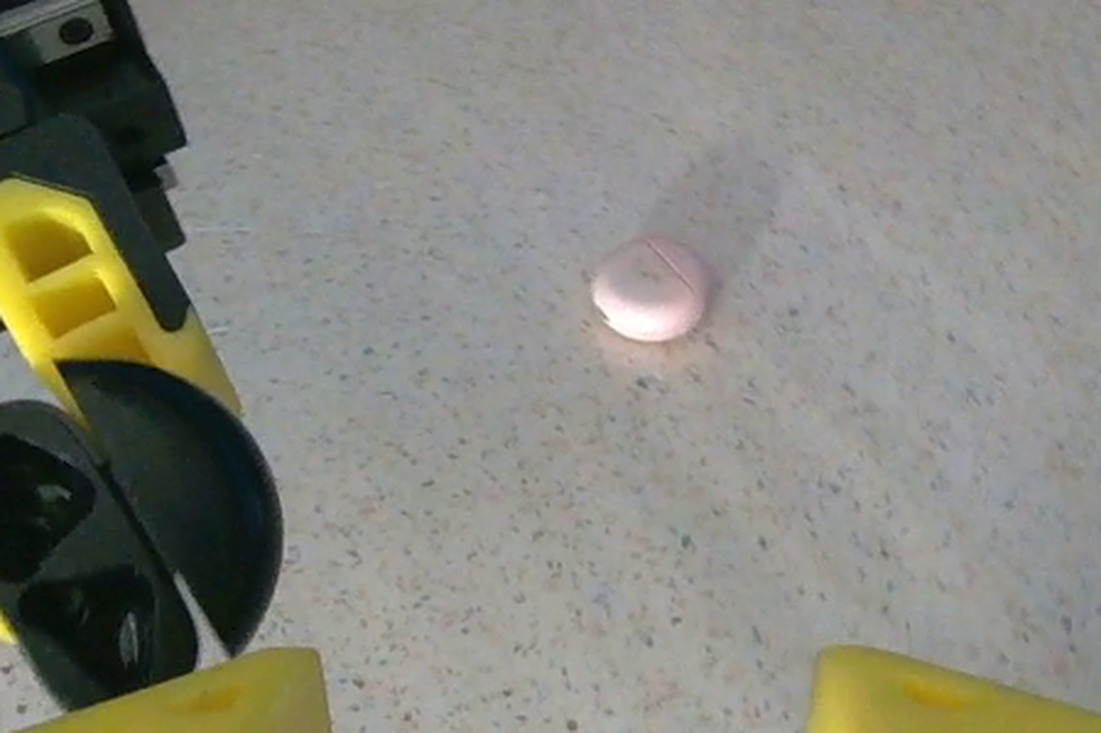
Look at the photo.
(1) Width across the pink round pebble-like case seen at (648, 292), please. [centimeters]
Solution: Something like 4.7 cm.
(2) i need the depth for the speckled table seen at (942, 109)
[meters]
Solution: Estimated at 0.484 m.
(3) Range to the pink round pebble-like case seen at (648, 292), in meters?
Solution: Somewhere near 0.388 m.
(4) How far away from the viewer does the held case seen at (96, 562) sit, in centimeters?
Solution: Estimated at 13.1 cm.
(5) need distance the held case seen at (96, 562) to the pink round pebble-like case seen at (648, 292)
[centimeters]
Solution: I'd say 28.1 cm.
